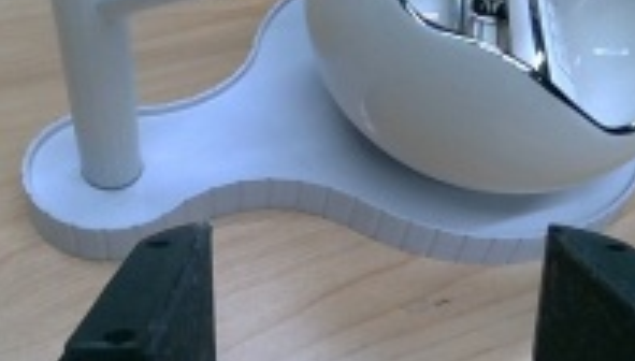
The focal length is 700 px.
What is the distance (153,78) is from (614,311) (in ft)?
0.790

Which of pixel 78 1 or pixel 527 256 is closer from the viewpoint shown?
pixel 78 1

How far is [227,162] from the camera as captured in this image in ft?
0.813

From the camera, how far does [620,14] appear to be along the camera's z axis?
0.872 ft

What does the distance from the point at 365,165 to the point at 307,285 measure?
0.165ft

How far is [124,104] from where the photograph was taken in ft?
0.703

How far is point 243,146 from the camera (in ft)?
0.833

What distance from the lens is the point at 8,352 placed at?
20.3 centimetres

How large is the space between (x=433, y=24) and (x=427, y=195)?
7.9cm

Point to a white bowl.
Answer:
(504, 30)

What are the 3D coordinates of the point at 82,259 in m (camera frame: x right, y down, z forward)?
(-0.077, 0.026, 0.228)

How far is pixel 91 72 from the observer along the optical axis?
20.0cm

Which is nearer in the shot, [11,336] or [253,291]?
[11,336]

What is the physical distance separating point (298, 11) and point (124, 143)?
12.2 cm

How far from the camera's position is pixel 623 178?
0.274m

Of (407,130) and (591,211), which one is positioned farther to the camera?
(591,211)

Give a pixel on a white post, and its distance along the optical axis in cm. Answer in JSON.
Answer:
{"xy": [85, 11], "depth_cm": 18.4}

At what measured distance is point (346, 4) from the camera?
0.209 m

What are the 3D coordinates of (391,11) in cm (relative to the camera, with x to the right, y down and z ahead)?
(2.0, -4.5, 19.4)
